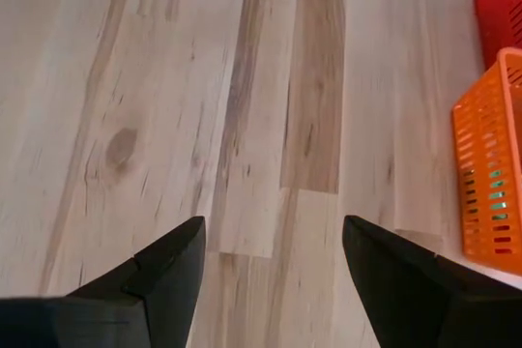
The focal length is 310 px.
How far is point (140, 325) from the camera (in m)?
0.057
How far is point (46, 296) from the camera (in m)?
0.182
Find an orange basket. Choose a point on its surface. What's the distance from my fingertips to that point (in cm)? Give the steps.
Where the fingertips would meet: pixel (280, 227), depth: about 10.9 cm
Orange basket: pixel (502, 112), depth: about 20.2 cm
Ahead = object depth - fingertip depth = 20.2 - 10.9 = 9.3 cm
Right of the fingertips: about 15.4 cm
Down from the fingertips: about -5.9 cm
Distance = sqrt(ahead^2 + right^2 + down^2) = sqrt(9.3^2 + 15.4^2 + (-5.9)^2) = 18.9 cm
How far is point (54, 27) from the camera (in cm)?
22.3
